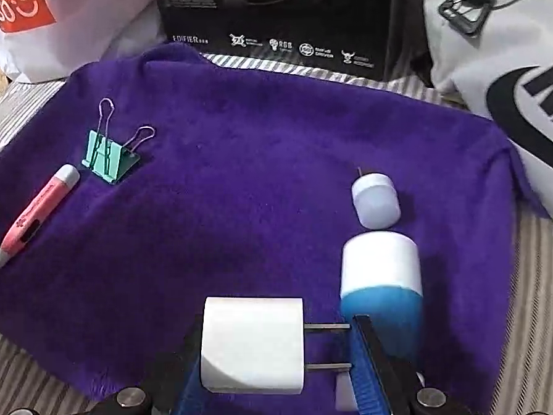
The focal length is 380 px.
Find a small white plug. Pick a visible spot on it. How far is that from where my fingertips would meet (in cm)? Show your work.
Where the fingertips would meet: pixel (284, 332), depth ≈ 12.9 cm
Small white plug: pixel (374, 197), depth ≈ 19.0 cm
Ahead = object depth − fingertip depth = 19.0 − 12.9 = 6.1 cm
Right of the fingertips ≈ 4.7 cm
Down from the fingertips ≈ -5.2 cm
Distance = √(ahead² + right² + down²) = √(6.1² + 4.7² + (-5.2)²) = 9.3 cm
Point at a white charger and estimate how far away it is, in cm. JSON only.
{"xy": [250, 344], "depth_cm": 10.1}
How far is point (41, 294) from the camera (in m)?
0.20
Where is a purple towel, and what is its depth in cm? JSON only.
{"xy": [247, 192], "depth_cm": 22.4}
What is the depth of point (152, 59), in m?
0.26
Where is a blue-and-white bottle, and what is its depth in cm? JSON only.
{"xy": [381, 284], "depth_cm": 14.8}
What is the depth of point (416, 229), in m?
0.20
